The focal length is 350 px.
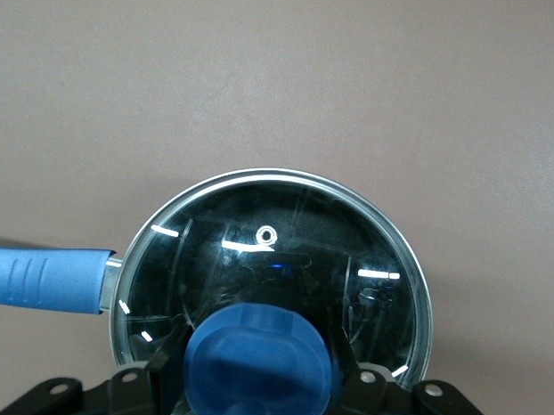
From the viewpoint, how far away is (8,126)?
0.869 feet

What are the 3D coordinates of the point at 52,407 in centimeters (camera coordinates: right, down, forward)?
(-6.3, 5.6, 9.6)

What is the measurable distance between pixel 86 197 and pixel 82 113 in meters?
0.064

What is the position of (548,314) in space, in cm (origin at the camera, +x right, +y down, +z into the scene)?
(21.0, 8.3, 26.2)

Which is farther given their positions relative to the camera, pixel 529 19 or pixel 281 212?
pixel 529 19

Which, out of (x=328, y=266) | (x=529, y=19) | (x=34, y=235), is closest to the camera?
(x=328, y=266)

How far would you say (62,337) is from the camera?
279mm

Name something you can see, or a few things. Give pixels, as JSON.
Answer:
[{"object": "clear glass lid", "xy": [288, 252]}]

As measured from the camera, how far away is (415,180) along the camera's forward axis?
0.846 ft

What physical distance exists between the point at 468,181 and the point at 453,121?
0.046 m

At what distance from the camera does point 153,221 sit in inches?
6.96

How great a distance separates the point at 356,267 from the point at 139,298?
114 millimetres

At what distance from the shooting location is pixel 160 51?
0.255 m

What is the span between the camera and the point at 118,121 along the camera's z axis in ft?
0.859

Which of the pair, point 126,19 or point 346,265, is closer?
point 346,265

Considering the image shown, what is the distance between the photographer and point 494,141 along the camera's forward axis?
0.253 metres

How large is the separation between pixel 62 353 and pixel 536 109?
0.413 metres

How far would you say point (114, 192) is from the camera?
0.267 meters
